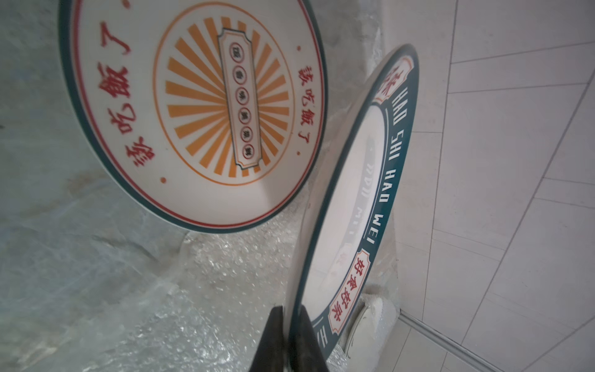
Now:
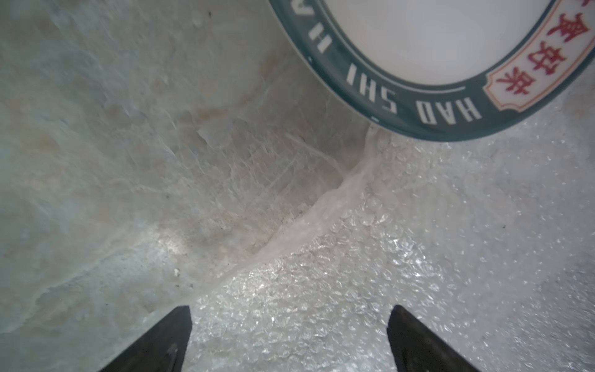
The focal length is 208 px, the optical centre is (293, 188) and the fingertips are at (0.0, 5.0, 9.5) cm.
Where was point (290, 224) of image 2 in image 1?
[83, 324]
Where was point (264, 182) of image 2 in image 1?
[50, 288]
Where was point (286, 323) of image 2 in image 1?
out of view
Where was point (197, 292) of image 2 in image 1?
out of view
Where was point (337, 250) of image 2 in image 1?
[138, 343]
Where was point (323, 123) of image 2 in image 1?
[138, 233]
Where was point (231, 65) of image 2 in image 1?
[24, 177]
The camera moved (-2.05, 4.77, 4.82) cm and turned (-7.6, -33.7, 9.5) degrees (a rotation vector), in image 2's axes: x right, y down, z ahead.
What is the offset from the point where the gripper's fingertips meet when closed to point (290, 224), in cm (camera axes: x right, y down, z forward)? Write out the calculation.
In image 1: (83, 324)
Lens distortion: small, but non-square pixels can throw off triangulation
Estimated depth ≈ 12.6 cm
Right of the camera = (x - centre x) × depth / focal length = (290 - 293) × 12.6 / 208 = -0.2 cm
Down from the camera = (y - centre y) × depth / focal length = (224 - 188) × 12.6 / 208 = 2.2 cm
Offset = (right, down, depth) - fingertips = (-0.2, 2.2, 12.6) - (0.0, 5.0, 9.5) = (-0.2, -2.8, 3.1) cm
Between the fingers? no
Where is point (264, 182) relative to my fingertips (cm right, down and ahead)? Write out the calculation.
In image 1: (50, 288)
Lens distortion: small
Corrected for the turn = (50, 288) rotated by (7.6, 33.7, -9.5) degrees = (249, 248)
Parallax in y = 248 - 182 = 66 px
Pixels from centre = 248 - 188 = 60 px
Depth = (focal length × move down - pixels from centre × move ahead) / parallax = (208 × 4.77 - 60 × 4.82) / 66 = (992.16 - 289.2) / 66 = 702.96 / 66 = 10.7 cm
Right of the camera = (x - centre x) × depth / focal length = (264 - 293) × 10.7 / 208 = -1.5 cm
Down from the camera = (y - centre y) × depth / focal length = (182 - 188) × 10.7 / 208 = -0.3 cm
Offset = (right, down, depth) - fingertips = (-1.5, -0.3, 10.7) - (0.0, 5.0, 9.5) = (-1.5, -5.3, 1.2) cm
Between the fingers? no
